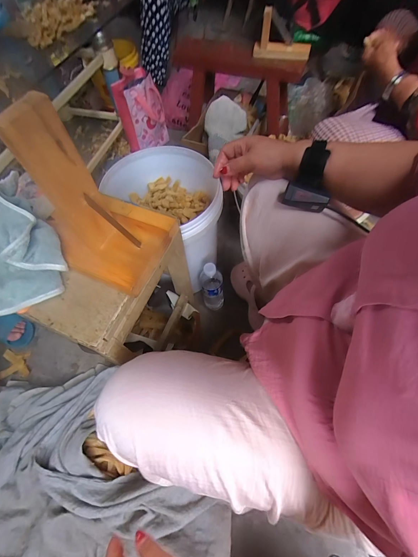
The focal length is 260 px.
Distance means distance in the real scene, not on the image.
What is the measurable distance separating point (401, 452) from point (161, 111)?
4.421 ft

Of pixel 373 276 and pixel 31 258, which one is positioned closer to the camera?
pixel 373 276

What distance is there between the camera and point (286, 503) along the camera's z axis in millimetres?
291

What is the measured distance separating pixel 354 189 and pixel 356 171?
0.025 metres

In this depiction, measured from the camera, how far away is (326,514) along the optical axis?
0.303 metres

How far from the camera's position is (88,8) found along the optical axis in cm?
95.8

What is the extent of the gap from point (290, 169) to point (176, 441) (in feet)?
1.359

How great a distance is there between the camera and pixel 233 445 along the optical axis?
0.926 feet

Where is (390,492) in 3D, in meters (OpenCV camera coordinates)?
(0.114, 0.135, 0.160)

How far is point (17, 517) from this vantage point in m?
0.623

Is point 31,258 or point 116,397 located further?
point 31,258

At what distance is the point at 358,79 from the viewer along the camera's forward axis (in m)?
0.895

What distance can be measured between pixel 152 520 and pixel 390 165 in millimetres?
793

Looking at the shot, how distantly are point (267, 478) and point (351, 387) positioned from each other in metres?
0.173

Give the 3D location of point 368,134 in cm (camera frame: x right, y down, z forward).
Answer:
(38.7, -34.7, 64.2)

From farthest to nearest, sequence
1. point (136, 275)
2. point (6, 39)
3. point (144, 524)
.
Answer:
point (6, 39), point (144, 524), point (136, 275)

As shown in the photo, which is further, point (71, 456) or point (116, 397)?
point (71, 456)

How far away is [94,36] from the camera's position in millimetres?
995

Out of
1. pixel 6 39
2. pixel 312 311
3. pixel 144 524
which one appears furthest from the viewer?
pixel 6 39

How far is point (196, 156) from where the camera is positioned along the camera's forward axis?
70.3 centimetres

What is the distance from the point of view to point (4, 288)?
0.381m

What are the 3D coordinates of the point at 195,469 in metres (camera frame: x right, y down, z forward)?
(-0.015, 0.207, 0.279)
